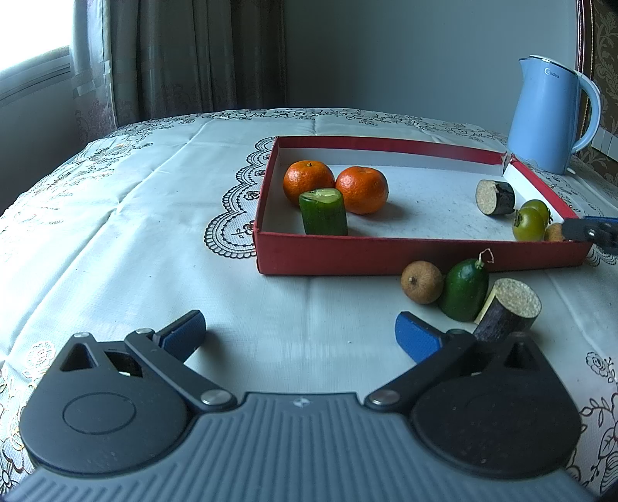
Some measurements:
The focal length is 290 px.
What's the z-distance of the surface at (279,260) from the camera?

6.8 in.

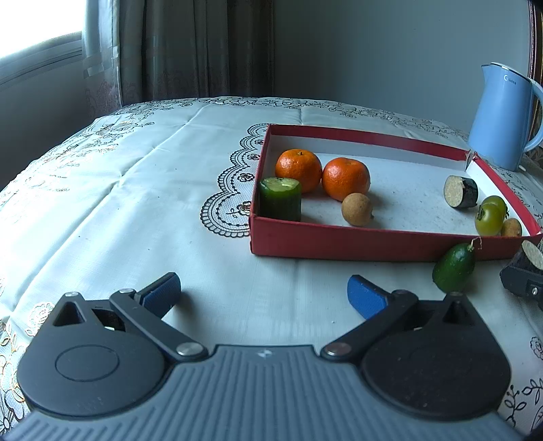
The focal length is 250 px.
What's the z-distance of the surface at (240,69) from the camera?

40.6 in.

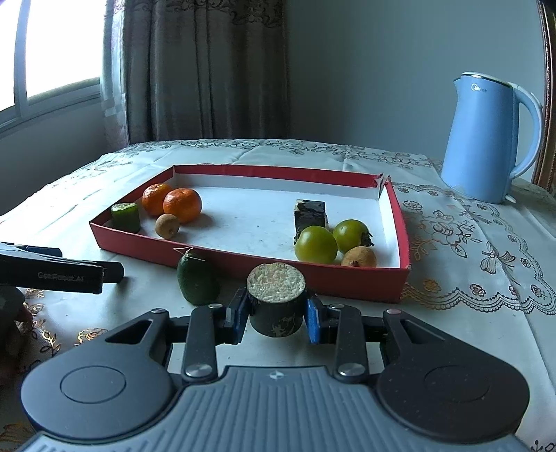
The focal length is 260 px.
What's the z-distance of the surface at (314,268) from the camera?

6.9 in.

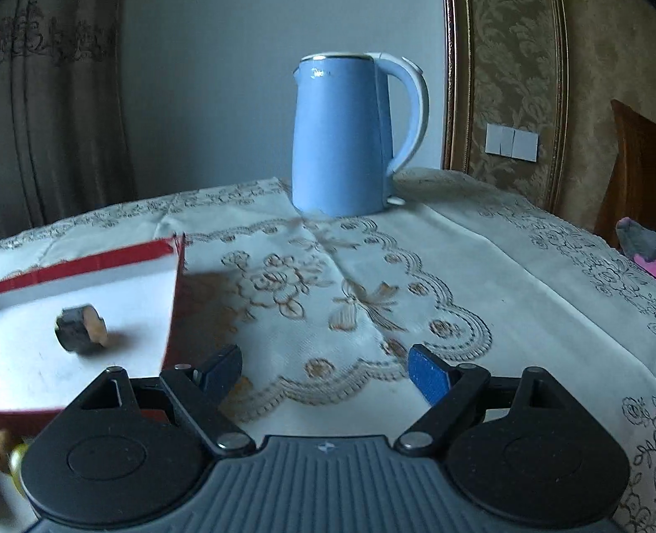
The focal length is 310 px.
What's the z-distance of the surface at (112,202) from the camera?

40.7 in.

